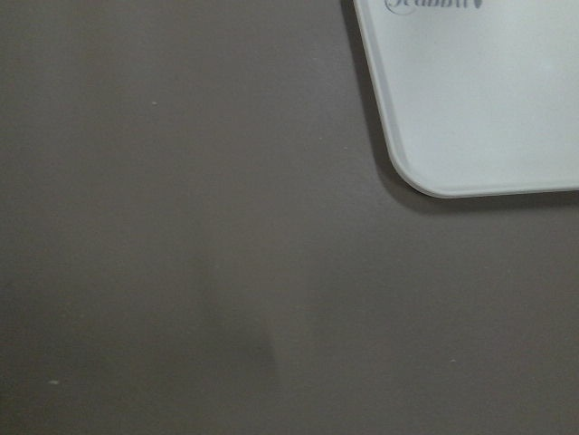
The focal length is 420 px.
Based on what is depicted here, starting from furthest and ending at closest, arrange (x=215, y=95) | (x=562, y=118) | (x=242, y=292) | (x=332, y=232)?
(x=562, y=118) → (x=215, y=95) → (x=332, y=232) → (x=242, y=292)

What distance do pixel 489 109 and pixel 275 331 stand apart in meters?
0.220

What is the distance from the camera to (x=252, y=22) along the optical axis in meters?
0.304

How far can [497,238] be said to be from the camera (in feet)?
0.888

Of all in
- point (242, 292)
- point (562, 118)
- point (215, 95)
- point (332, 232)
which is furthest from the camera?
point (562, 118)

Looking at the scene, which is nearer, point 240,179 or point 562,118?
point 240,179

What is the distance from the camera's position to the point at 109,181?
0.248 metres

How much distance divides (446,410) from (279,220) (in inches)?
5.54

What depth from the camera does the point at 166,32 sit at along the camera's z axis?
29.1 cm

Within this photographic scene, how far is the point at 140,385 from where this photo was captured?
0.213 metres

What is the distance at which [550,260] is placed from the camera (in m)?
0.271

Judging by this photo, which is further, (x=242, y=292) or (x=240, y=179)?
(x=240, y=179)

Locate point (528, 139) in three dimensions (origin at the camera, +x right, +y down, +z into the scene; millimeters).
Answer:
(170, -58, 299)

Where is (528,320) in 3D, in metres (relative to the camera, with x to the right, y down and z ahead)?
(0.145, 0.061, 0.255)

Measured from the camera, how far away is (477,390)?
0.236 m

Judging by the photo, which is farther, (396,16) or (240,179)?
(396,16)

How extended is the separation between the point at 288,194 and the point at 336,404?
0.123 metres

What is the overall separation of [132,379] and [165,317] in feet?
0.111

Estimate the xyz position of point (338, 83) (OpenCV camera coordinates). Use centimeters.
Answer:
(3.4, -9.6, 29.6)

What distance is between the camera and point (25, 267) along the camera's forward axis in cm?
22.5

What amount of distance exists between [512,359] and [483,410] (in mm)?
35

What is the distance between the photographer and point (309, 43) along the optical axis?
1.000ft

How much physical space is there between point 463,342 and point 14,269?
253mm
